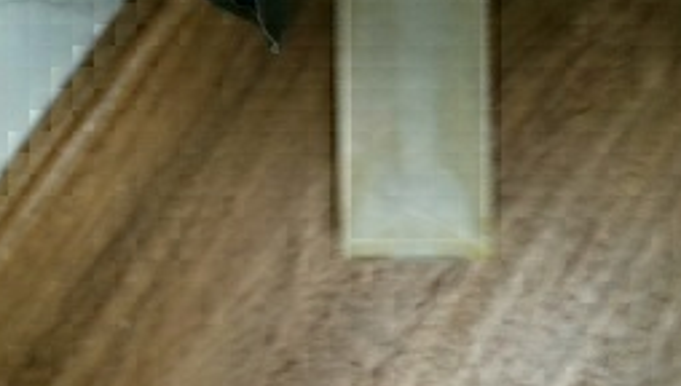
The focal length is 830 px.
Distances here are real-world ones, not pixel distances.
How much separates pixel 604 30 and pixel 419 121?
0.188 ft

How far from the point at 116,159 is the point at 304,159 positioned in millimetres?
49

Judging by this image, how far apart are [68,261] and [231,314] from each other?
0.045 m

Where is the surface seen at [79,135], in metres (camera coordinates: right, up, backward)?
(-0.068, 0.015, -0.215)

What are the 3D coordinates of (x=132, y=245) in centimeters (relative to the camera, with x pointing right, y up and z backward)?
(-5.3, -1.3, -21.1)

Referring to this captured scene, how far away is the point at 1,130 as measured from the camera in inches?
9.11

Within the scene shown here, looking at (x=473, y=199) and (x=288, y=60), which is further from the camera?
(x=288, y=60)

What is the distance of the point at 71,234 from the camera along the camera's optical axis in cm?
21.3

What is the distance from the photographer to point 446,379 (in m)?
0.202

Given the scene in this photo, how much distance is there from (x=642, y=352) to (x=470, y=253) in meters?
0.056

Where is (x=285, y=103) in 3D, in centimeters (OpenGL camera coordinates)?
(-1.4, 2.3, -20.8)

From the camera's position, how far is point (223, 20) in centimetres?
21.0

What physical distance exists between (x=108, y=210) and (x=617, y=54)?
0.132 meters

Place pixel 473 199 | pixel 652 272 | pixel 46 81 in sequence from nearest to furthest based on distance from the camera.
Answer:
pixel 473 199 → pixel 652 272 → pixel 46 81

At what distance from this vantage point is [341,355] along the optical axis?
205 millimetres

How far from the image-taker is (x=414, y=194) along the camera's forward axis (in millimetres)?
176

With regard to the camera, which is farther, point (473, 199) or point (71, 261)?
point (71, 261)

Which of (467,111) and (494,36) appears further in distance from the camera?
(494,36)

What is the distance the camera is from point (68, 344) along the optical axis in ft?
0.694

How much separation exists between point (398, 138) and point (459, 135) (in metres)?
0.013

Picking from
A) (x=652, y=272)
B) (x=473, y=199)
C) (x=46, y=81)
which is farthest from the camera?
(x=46, y=81)

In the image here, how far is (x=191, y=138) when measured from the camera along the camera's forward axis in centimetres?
21.0

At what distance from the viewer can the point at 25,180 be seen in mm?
216
